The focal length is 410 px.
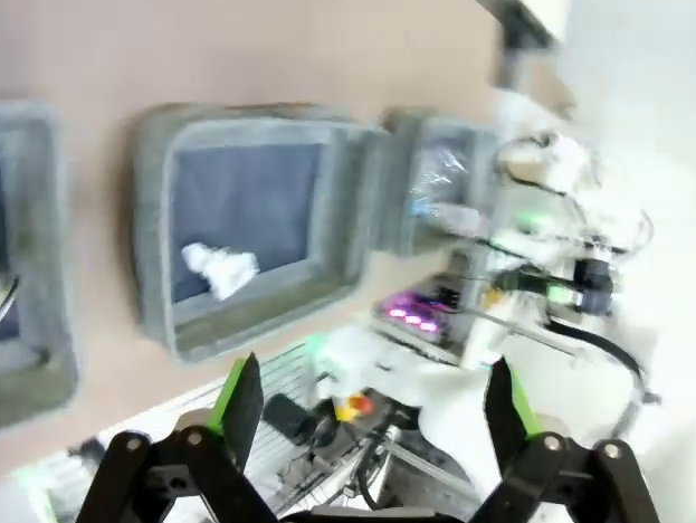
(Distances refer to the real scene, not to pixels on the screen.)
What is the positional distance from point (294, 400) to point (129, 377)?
54.2 cm

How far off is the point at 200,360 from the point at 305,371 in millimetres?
507

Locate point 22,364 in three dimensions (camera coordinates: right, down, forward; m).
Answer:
(-0.283, 0.088, 0.265)

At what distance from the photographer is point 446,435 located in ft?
2.312

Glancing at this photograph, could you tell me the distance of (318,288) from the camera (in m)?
0.569

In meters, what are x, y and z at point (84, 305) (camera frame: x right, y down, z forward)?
(-0.252, 0.041, 0.330)

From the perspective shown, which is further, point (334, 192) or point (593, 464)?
point (334, 192)

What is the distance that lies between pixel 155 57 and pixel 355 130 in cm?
26.8

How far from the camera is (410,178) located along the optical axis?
23.39 inches

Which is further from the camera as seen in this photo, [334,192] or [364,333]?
[364,333]

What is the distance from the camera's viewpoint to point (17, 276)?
10.11 inches

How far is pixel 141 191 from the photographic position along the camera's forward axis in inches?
13.16

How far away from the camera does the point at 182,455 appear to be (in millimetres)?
89

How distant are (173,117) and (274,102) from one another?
174 mm

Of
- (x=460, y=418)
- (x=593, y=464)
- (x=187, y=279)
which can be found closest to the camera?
(x=593, y=464)

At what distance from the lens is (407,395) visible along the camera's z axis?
0.785 m

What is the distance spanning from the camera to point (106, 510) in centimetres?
6.7

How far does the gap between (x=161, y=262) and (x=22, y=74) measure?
0.690 ft

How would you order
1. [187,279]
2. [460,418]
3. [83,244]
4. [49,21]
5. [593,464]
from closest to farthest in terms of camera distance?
[593,464], [49,21], [83,244], [187,279], [460,418]

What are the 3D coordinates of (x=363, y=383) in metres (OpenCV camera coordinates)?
(0.034, 0.263, 0.847)

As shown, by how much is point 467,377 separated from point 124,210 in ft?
2.271

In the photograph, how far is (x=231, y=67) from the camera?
410 millimetres

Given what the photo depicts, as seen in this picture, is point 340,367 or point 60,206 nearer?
point 60,206
